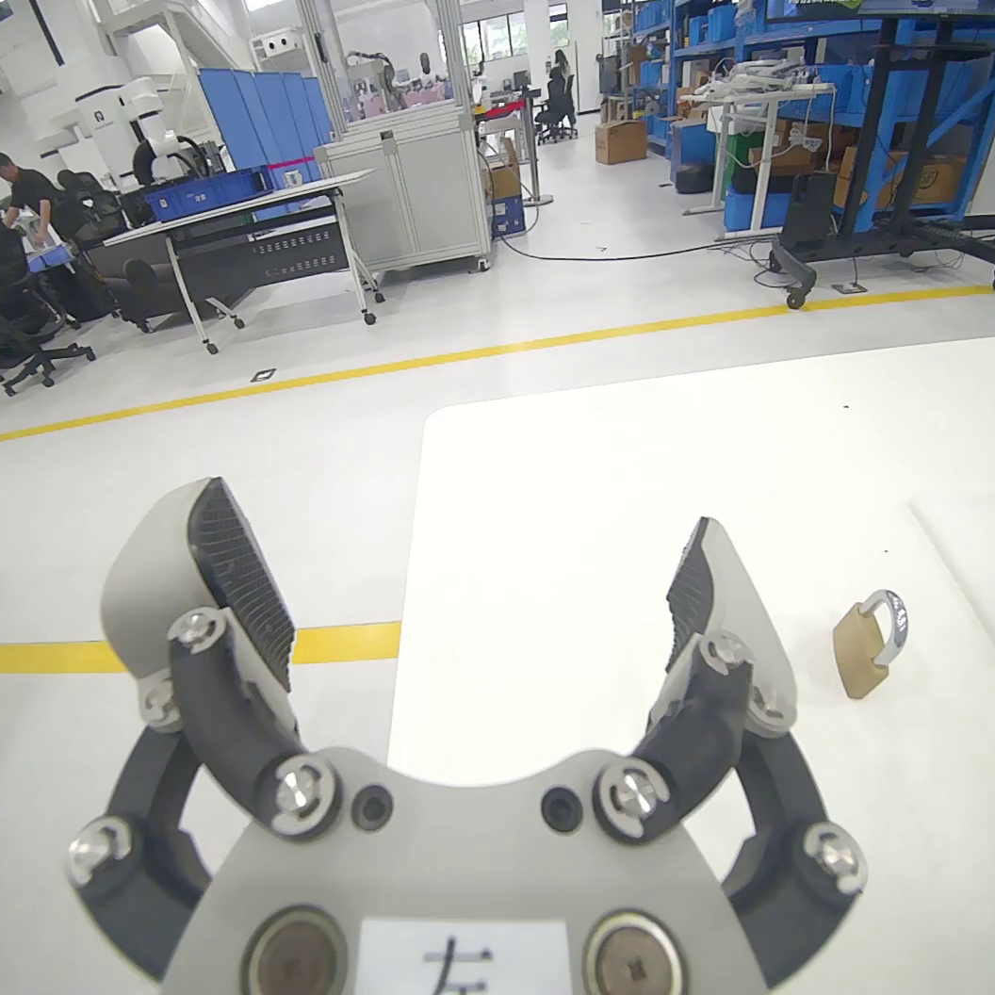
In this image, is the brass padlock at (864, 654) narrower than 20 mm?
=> no
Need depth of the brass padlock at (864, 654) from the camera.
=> Close to 23.4 cm.
